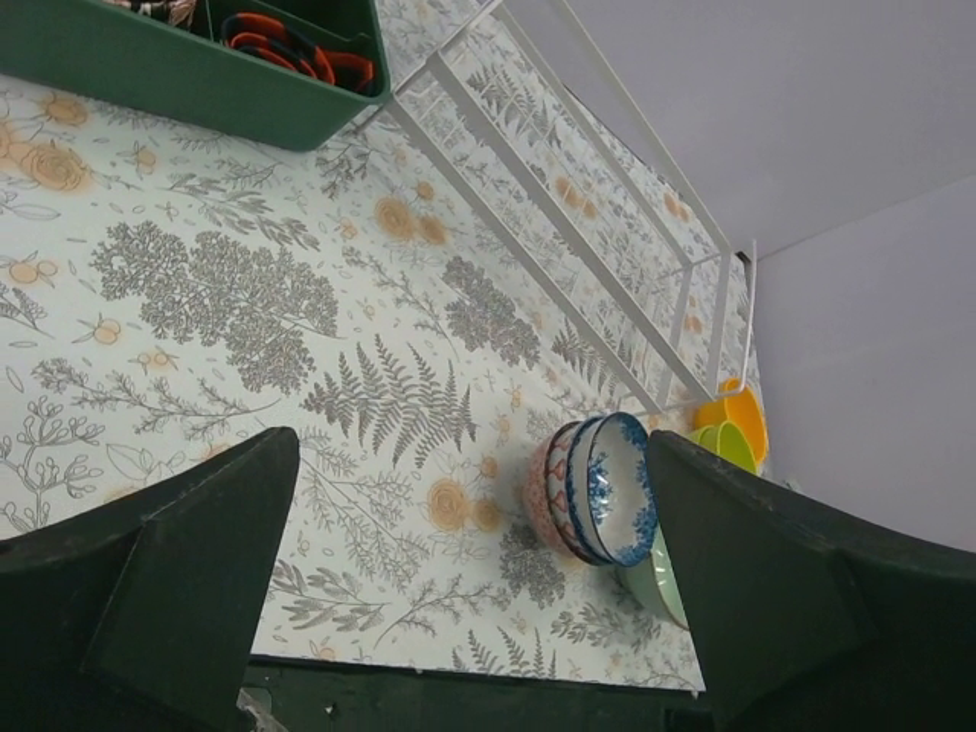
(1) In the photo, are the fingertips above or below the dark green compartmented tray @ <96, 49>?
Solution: The fingertips appear below the dark green compartmented tray @ <96, 49> in the photo.
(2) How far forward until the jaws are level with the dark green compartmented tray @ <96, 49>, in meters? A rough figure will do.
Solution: 0.25 meters from the fingertips.
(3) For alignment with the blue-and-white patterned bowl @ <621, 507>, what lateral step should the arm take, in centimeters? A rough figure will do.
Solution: 13 centimeters to the right, more or less.
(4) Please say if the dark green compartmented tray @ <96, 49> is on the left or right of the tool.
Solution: The dark green compartmented tray @ <96, 49>? left.
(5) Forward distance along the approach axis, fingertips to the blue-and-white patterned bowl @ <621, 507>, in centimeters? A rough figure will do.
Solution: Still 16 centimeters.
